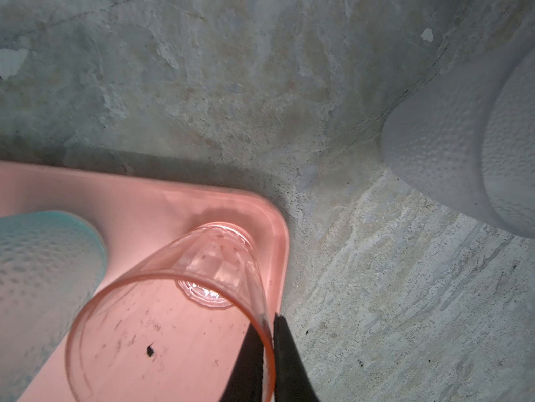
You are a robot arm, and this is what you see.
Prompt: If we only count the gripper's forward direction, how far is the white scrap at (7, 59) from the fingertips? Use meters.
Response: 0.078 m

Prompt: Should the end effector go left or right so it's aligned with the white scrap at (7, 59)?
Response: Left

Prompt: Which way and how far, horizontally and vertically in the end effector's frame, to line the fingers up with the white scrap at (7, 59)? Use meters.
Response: 0.140 m left, 0.096 m up

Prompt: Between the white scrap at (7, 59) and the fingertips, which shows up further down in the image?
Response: The fingertips

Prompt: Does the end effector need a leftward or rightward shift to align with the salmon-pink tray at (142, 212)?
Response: Left

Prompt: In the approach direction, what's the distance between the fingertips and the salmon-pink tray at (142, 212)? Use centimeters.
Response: 6.5 cm

